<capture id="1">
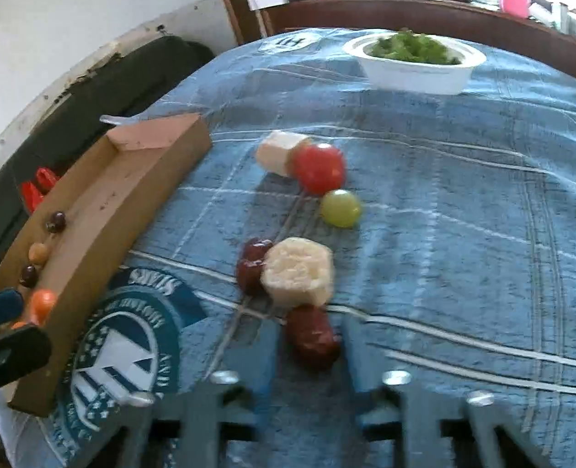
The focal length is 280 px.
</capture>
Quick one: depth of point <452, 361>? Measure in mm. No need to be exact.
Roughly 95 mm.
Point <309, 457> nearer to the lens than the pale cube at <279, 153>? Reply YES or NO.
YES.
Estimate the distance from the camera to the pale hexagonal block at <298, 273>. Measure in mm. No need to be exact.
Roughly 118 mm.
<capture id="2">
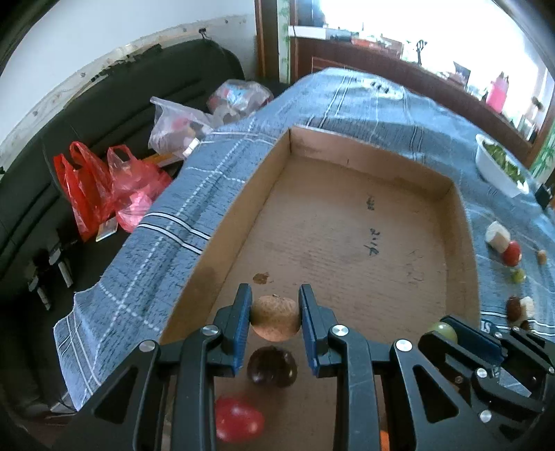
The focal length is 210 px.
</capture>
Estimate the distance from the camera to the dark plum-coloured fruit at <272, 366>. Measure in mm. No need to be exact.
Roughly 103 mm.
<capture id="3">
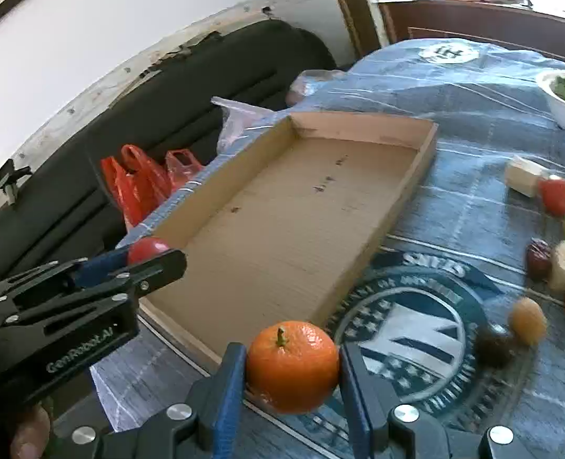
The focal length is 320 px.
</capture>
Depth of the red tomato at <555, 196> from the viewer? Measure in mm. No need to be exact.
Roughly 191 mm.
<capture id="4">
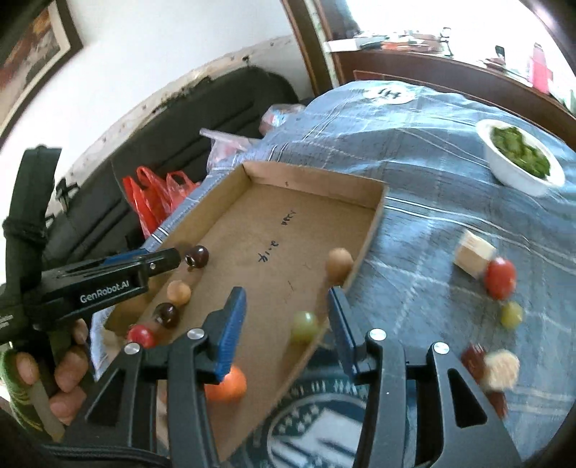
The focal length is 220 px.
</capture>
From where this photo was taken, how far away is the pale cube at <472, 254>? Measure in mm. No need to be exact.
Roughly 130 mm.
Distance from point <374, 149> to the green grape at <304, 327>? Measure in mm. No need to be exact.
Roughly 243 mm.
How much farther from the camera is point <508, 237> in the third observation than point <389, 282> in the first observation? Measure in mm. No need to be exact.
77 mm.
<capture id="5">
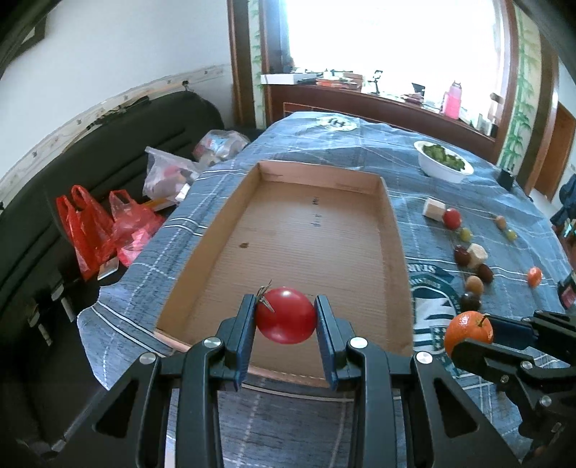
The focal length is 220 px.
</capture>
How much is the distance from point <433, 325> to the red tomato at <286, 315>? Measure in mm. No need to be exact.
Roughly 178 mm.
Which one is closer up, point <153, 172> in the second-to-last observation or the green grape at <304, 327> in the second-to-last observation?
The green grape at <304, 327> in the second-to-last observation.
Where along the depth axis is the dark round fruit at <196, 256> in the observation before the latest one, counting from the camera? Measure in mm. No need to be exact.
Roughly 223 mm.
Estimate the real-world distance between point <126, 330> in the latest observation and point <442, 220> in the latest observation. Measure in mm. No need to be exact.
Roughly 435 mm.
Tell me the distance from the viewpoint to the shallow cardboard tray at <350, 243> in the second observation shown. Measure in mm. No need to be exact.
Roughly 169 mm.
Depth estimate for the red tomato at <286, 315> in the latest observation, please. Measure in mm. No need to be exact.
Roughly 100 mm.
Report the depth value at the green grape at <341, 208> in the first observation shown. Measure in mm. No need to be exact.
Roughly 151 mm.
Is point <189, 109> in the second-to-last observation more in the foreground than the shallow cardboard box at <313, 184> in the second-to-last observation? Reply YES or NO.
NO.
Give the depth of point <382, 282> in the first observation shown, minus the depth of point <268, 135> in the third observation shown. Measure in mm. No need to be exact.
-266 mm.
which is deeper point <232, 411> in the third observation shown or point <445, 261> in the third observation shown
Point <445, 261> in the third observation shown.
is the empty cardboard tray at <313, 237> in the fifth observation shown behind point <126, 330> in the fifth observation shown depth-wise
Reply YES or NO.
YES.
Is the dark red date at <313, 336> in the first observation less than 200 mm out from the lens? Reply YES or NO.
YES.
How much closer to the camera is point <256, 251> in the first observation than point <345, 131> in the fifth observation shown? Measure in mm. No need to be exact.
402 mm.
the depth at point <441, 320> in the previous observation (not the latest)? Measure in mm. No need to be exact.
Roughly 131 mm.
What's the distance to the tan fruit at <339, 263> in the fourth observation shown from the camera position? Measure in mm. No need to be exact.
Roughly 170 mm.
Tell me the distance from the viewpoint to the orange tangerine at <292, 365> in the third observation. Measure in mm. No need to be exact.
Roughly 96 mm.
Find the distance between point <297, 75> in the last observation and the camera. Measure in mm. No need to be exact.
Roughly 833 mm.
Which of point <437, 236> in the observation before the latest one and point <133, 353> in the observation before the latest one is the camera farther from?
Point <437, 236> in the observation before the latest one.
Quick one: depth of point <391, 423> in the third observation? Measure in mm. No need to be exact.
Roughly 66 mm.
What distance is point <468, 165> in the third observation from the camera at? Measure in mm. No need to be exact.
Roughly 277 mm.
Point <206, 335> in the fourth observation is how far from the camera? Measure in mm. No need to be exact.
Roughly 75 mm.
